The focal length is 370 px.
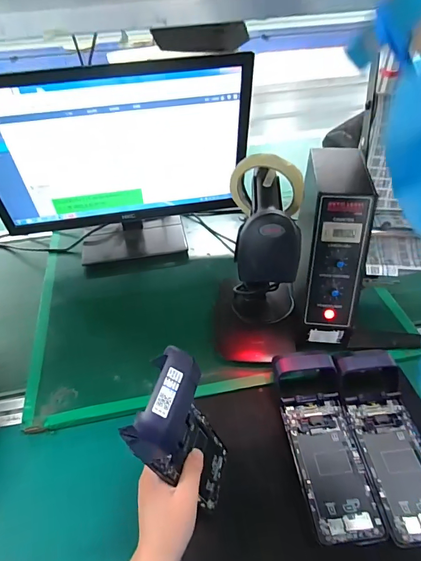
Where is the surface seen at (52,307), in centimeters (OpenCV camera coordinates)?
(-26.0, 4.6, 60.4)

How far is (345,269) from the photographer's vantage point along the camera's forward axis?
504 millimetres

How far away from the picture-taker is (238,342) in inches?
22.36

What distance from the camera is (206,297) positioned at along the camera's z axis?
0.605 meters

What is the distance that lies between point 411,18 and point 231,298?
45.8 cm

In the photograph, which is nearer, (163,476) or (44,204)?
(163,476)

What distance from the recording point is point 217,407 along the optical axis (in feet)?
1.644

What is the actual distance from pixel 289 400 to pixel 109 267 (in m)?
0.436

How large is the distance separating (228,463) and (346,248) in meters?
0.317

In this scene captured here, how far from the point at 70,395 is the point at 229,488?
25.0 centimetres

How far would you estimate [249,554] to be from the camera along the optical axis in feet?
1.377

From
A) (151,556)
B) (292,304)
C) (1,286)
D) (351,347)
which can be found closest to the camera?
(151,556)

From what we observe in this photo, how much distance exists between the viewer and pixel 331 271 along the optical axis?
505 mm

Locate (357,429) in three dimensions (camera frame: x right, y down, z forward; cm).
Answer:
(18.8, 19.2, 47.0)

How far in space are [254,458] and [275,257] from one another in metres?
0.260

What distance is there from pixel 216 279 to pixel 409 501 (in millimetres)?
396

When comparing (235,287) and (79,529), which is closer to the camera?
(235,287)

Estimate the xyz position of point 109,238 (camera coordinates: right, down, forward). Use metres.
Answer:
(-0.211, -0.087, 0.769)

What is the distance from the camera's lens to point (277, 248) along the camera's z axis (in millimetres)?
401

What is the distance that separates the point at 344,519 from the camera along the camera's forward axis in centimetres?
39.7

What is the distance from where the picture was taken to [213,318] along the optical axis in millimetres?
586

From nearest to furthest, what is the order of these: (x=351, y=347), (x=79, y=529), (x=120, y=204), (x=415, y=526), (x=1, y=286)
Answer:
1. (x=415, y=526)
2. (x=351, y=347)
3. (x=120, y=204)
4. (x=1, y=286)
5. (x=79, y=529)

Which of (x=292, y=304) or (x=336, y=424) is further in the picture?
(x=292, y=304)
